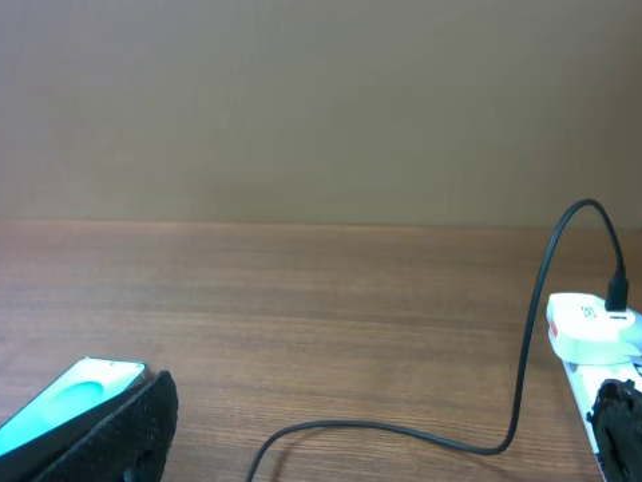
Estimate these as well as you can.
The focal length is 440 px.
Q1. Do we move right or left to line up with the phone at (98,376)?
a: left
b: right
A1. a

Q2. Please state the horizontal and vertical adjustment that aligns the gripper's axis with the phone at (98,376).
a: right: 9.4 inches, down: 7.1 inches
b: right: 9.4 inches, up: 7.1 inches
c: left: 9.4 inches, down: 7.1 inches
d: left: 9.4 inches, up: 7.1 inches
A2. c

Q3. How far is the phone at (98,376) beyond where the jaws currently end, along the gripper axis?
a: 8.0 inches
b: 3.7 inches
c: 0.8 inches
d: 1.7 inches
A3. a

